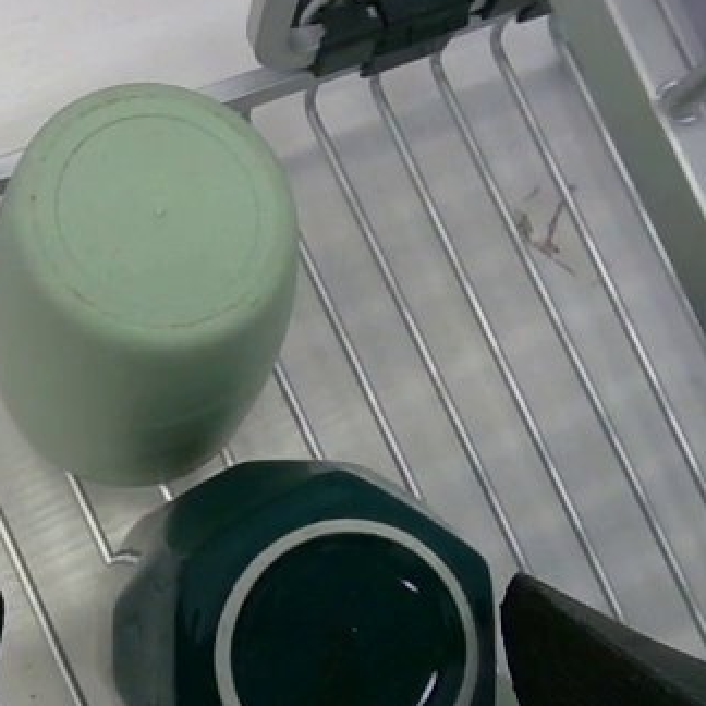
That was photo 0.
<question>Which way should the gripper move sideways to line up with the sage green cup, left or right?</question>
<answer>left</answer>
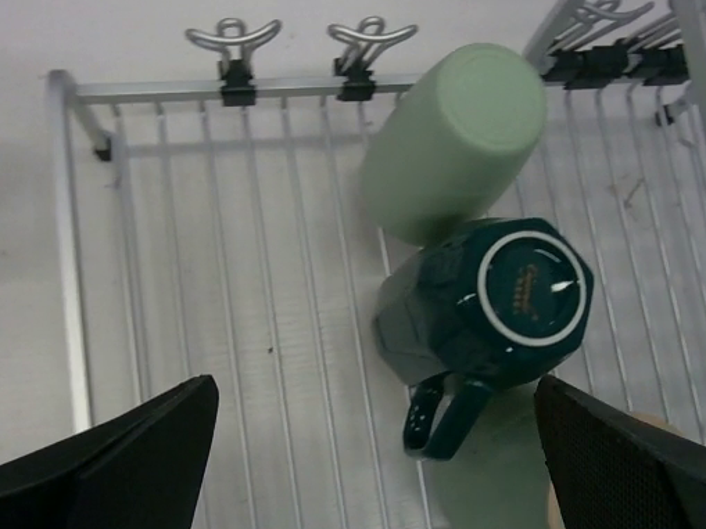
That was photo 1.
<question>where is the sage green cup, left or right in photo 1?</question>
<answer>right</answer>
